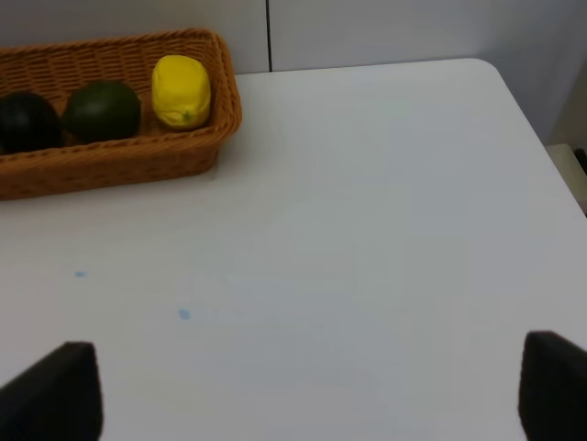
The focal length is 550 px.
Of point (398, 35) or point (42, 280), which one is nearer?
point (42, 280)

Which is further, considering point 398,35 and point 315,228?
point 398,35

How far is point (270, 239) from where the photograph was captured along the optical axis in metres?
0.499

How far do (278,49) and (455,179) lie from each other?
0.866 feet

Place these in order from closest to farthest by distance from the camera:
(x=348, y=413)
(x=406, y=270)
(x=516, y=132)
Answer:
1. (x=348, y=413)
2. (x=406, y=270)
3. (x=516, y=132)

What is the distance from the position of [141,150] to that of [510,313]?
1.100 ft

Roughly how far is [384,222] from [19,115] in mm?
346

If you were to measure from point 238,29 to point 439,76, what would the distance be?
246mm

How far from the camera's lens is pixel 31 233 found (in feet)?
1.676

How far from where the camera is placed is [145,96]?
0.620m

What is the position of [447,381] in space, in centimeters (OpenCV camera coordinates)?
(11.2, 11.4, 40.3)

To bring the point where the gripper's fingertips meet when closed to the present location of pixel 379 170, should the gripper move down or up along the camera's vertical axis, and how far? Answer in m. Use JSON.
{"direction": "up", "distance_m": 0.085}

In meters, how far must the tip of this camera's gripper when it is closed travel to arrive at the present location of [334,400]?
0.292

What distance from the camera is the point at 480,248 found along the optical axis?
48.7 centimetres

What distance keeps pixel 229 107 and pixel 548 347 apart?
17.97 inches

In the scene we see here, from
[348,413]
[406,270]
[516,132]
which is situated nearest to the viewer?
[348,413]

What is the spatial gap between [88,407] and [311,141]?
0.500 meters

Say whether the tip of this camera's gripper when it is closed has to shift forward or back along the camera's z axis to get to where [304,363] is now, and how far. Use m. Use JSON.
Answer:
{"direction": "forward", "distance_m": 0.296}

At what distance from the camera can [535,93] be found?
2.456ft

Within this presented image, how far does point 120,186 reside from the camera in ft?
1.803

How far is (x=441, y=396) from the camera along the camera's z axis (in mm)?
396

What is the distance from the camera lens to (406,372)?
0.409 m

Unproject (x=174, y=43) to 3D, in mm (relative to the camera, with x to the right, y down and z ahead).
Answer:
(-130, -199, 615)

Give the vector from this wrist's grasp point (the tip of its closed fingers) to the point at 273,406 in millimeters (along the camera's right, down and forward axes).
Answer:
(-18, 98, 273)

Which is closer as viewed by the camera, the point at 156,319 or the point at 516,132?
the point at 156,319

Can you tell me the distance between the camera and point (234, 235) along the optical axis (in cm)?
50.4

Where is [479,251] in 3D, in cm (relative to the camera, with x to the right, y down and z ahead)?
(16.3, 2.3, 48.5)
